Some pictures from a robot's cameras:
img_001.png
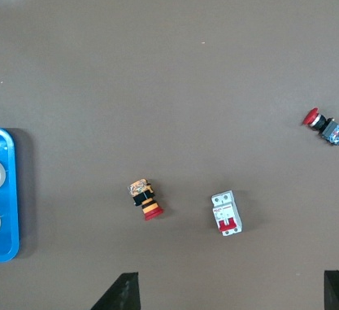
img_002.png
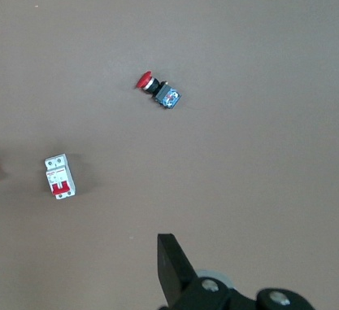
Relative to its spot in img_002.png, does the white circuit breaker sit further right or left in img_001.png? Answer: Right
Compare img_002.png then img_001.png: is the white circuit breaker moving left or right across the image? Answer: Right
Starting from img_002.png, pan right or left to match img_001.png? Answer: Left
